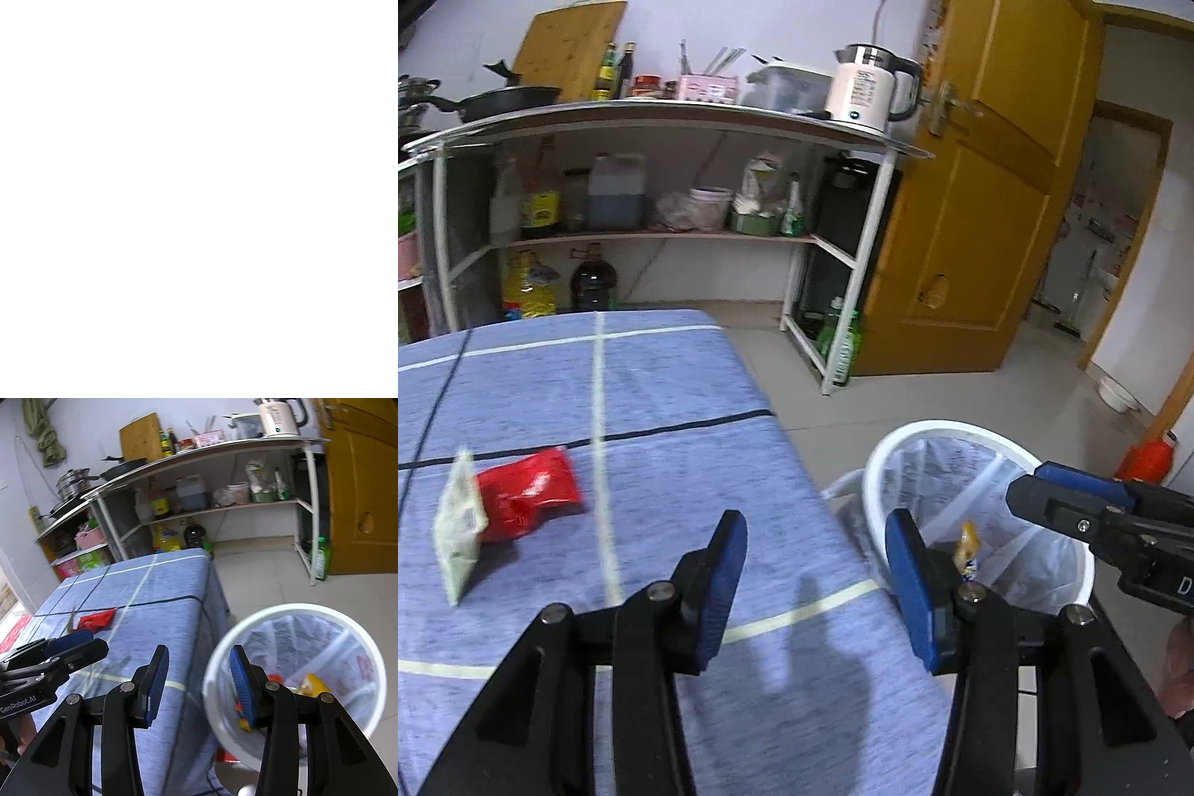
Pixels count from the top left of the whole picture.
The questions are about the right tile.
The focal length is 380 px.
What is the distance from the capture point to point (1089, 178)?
1973 mm

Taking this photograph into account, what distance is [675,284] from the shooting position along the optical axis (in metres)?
1.186

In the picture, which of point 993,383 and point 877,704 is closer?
point 877,704

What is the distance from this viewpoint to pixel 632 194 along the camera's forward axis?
0.825m

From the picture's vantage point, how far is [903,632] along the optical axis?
0.168m

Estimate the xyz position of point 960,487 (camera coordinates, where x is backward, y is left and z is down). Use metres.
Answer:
(-0.379, -0.182, 0.098)

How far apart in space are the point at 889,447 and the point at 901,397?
35.50 inches

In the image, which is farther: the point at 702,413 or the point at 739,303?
the point at 739,303

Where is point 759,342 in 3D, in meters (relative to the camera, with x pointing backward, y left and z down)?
(-1.294, 0.129, -0.195)

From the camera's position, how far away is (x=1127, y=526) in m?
0.085

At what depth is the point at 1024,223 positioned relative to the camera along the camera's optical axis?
1.069 metres

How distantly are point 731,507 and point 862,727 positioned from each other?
14.8 cm

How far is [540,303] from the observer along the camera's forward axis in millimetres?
897

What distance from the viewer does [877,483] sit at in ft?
0.941

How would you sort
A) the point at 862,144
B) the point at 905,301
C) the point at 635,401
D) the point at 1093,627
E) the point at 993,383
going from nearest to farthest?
1. the point at 1093,627
2. the point at 635,401
3. the point at 862,144
4. the point at 905,301
5. the point at 993,383

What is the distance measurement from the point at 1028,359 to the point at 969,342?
773 millimetres

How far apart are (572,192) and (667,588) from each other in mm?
1098
